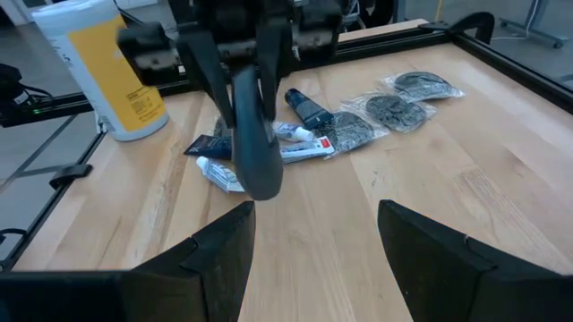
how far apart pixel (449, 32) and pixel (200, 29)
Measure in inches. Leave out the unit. 22.6
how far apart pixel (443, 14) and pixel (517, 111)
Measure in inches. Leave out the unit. 129.8
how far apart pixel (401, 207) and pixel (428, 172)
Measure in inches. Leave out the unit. 10.9
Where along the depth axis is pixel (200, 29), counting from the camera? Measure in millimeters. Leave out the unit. 234
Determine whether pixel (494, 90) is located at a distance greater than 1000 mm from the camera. No.
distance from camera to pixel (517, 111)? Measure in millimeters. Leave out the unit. 402
